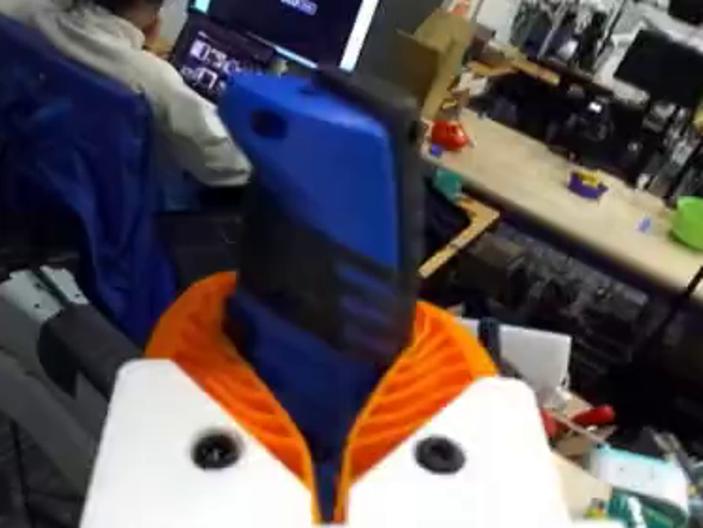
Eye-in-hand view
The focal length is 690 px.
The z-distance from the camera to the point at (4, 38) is 1.49 metres.
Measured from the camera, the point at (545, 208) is 2.22 metres away.
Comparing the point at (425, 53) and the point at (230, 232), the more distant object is the point at (425, 53).
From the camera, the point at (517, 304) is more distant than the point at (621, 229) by 0.56 metres.
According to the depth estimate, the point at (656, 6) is 5.47 metres from the camera.
